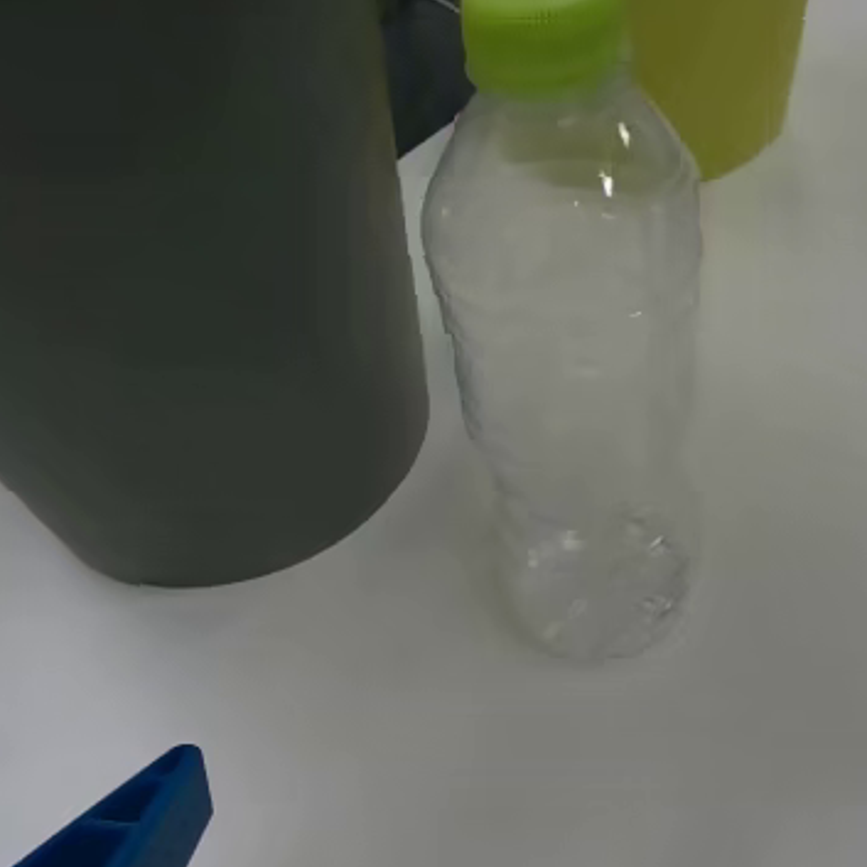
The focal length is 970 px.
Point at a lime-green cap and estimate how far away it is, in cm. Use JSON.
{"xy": [521, 25], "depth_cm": 16.8}
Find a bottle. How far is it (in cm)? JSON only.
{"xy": [561, 241], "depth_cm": 19.3}
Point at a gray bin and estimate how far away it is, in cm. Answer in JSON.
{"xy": [197, 286], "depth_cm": 25.0}
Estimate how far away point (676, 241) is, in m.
0.20
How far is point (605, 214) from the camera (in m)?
0.19
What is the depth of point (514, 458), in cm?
23.9
